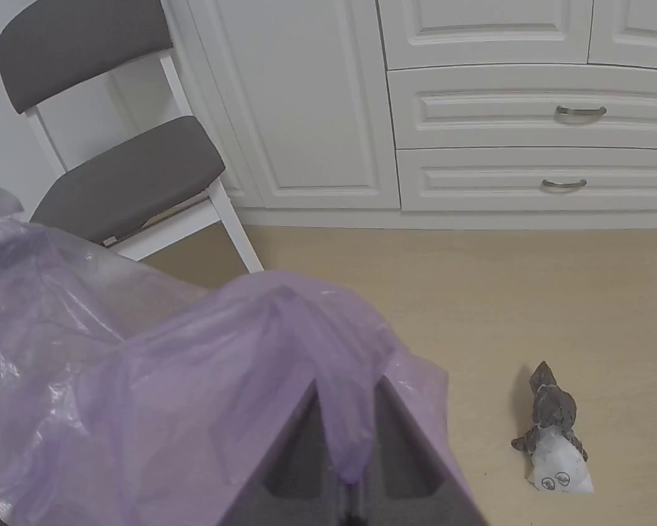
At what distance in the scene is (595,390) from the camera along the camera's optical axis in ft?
1.594

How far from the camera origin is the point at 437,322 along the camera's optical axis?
2.223ft

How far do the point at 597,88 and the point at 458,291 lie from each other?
0.524 metres

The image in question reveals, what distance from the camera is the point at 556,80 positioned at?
0.467m

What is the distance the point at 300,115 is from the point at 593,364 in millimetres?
812

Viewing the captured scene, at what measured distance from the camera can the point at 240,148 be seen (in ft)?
2.624

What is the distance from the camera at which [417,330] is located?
679 mm

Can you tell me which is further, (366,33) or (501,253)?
(501,253)

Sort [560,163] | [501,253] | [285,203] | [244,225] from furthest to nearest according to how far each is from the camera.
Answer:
[244,225]
[285,203]
[501,253]
[560,163]

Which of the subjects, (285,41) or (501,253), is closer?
(285,41)

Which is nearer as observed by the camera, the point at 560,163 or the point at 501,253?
the point at 560,163

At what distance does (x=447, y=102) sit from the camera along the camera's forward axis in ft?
1.861

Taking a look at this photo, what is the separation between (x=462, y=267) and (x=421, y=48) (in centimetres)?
50.4

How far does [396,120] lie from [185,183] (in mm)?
447

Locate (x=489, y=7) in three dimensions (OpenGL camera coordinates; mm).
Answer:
(281, 432, -412)

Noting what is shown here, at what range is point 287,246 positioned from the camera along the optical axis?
946mm

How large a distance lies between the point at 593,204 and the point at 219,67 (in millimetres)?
956

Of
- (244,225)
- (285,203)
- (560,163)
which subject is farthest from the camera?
(244,225)

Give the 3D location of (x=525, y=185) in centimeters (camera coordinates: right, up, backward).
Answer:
(46.0, 16.7, -66.1)

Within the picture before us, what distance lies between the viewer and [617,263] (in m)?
0.634

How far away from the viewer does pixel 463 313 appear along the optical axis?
677mm

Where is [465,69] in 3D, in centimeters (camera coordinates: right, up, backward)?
(25.9, 35.6, -50.8)

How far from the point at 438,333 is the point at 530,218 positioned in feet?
1.284
